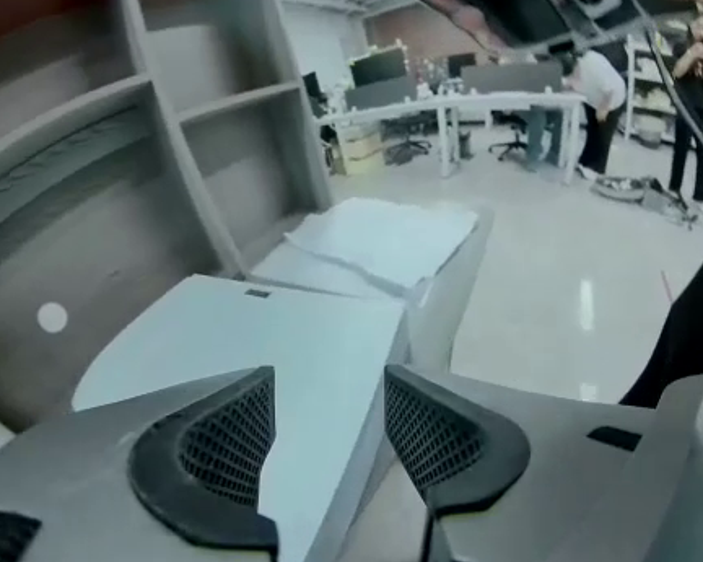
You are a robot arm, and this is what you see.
- please estimate depth for the spot at pixel (148, 171)
- ~0.3 m
- In three-dimensional space, how far apart are the spot at pixel (435, 140) and the spot at pixel (272, 51)?
- ~3.7 m
- What's the z-distance of the spot at pixel (272, 51) from the camera?
- ~0.3 m
- camera to the spot at pixel (510, 232) distance pls
- ~1.4 m
- Can you tell if the spot at pixel (500, 88) is closer to the camera than the spot at pixel (435, 140)? (Y/N)
- Y
- How much distance separates the camera from the spot at pixel (127, 294)?
- ~0.3 m
- Tell me how far into the scene the spot at pixel (542, 129) sits, measured from the camera.
- ~1.7 m
